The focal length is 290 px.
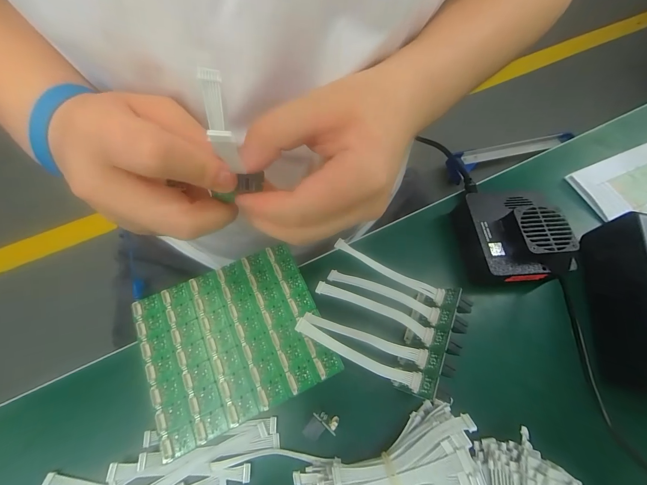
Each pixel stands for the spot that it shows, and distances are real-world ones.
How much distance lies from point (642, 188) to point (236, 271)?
41.2cm

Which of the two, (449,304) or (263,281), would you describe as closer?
(449,304)

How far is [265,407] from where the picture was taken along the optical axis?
0.190m

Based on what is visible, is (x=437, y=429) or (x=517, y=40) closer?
(x=437, y=429)

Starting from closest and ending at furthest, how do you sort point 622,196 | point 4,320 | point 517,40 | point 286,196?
point 286,196
point 517,40
point 622,196
point 4,320

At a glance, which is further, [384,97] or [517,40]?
[517,40]

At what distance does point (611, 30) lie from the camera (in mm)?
1732

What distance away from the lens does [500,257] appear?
0.741 feet

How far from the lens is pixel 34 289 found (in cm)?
146.6

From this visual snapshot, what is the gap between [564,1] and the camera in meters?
0.246

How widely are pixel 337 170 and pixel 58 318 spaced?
1961mm

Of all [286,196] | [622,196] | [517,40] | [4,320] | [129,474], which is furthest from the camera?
[4,320]

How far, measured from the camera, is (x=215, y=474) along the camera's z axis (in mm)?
187

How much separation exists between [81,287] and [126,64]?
6.403 ft

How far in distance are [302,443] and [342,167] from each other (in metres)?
0.183

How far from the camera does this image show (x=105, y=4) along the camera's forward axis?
14.3cm

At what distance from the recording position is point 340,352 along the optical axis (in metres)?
0.198

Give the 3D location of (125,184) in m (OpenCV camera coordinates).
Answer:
(-0.099, -0.029, 0.142)

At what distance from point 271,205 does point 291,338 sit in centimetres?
10.8

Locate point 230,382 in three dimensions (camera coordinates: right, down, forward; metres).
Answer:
(-0.064, 0.097, 0.198)

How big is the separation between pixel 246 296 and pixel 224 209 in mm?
81

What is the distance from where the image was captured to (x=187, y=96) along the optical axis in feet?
0.585

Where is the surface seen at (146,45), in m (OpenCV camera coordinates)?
(-0.097, -0.108, 0.158)
